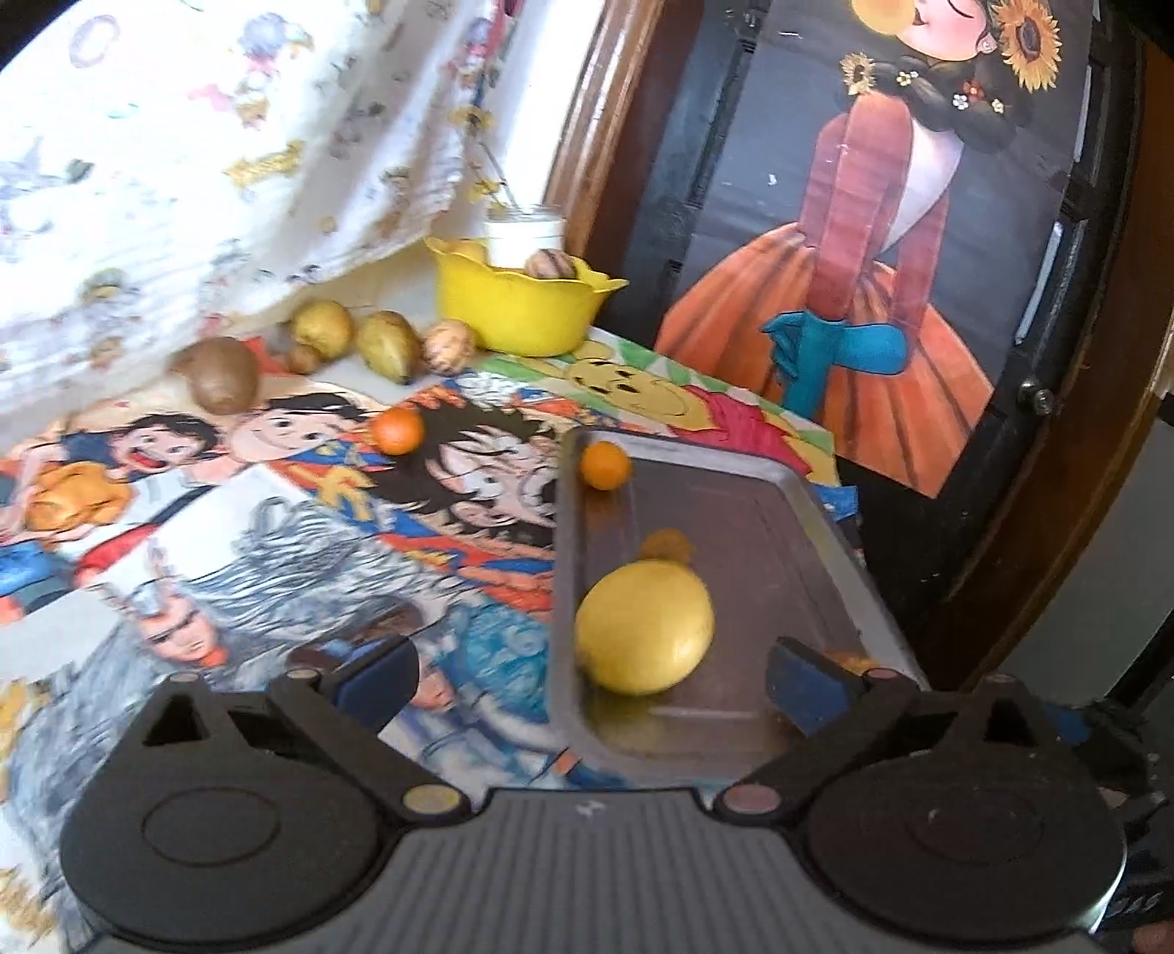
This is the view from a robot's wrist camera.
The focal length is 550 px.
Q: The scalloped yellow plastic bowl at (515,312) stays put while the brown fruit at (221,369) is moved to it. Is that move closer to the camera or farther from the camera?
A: Farther.
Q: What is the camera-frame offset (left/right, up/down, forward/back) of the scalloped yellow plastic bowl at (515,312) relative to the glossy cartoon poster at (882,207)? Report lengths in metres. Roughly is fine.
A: 0.54 m to the left; 0.29 m down; 0.18 m back.
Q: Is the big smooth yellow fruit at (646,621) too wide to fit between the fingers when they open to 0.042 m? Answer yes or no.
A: Yes.
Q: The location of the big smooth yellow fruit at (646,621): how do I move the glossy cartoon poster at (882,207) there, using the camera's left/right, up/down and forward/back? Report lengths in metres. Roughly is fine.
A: 0.44 m to the left; 0.53 m down; 0.48 m back.
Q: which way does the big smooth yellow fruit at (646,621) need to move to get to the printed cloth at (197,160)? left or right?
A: Left.
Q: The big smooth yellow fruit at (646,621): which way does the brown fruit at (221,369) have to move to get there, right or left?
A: Right.
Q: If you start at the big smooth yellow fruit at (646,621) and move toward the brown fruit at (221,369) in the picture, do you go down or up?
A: Up.
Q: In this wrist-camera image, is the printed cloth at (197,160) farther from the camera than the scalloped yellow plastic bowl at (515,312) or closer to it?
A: Closer.
